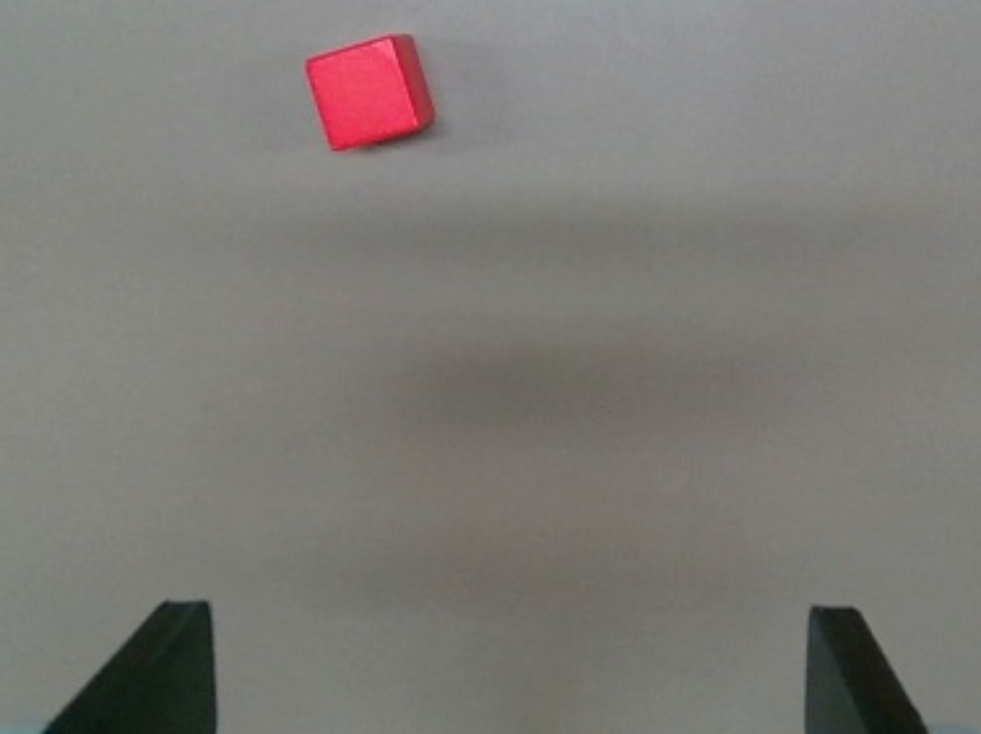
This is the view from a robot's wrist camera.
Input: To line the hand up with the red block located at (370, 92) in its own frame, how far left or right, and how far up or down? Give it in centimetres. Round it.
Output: 10 centimetres left, 11 centimetres up.
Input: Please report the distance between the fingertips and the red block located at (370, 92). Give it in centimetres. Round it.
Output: Approx. 40 centimetres.
